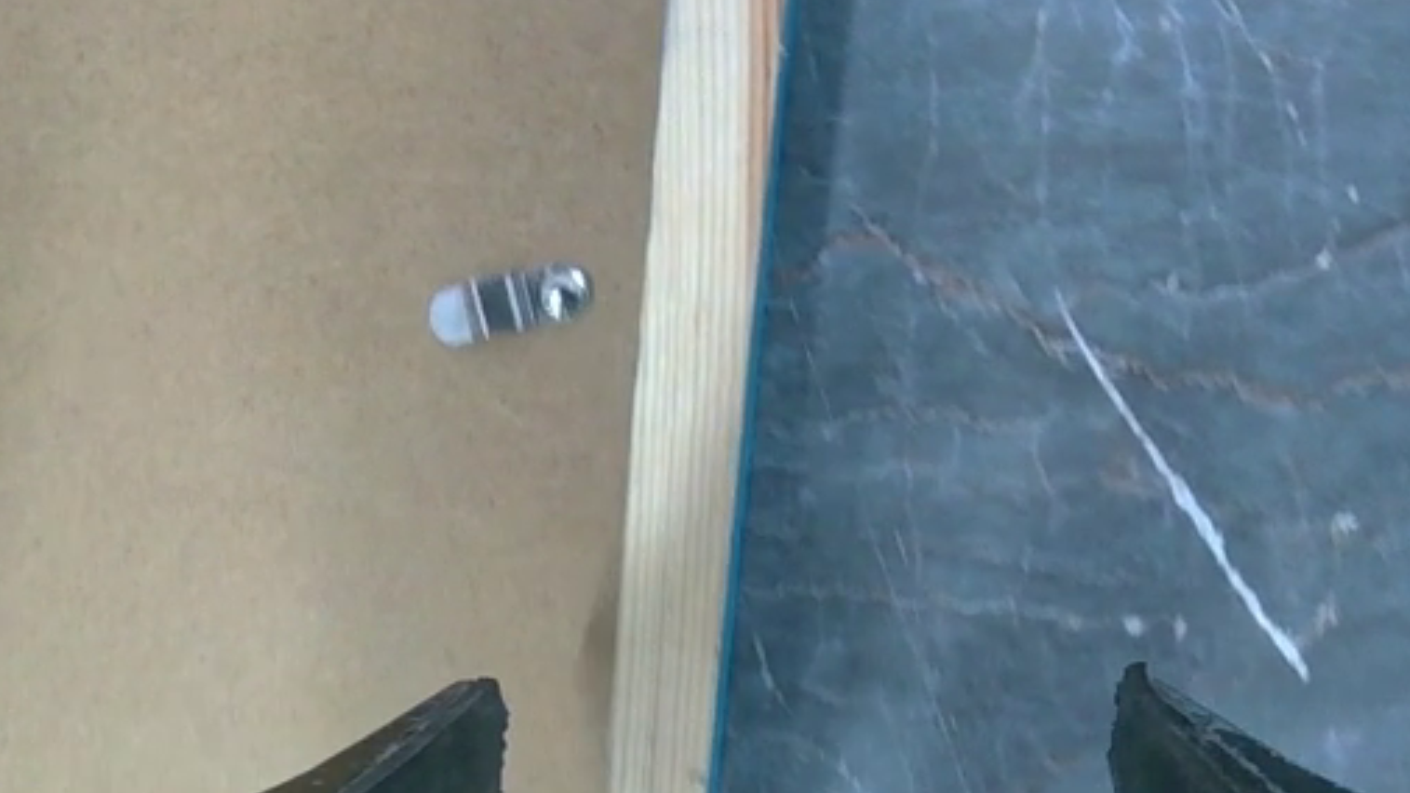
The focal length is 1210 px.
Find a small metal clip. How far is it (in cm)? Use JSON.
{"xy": [515, 300], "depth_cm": 16.8}
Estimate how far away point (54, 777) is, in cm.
18.3
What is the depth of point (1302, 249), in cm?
17.6
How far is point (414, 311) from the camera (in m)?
0.168
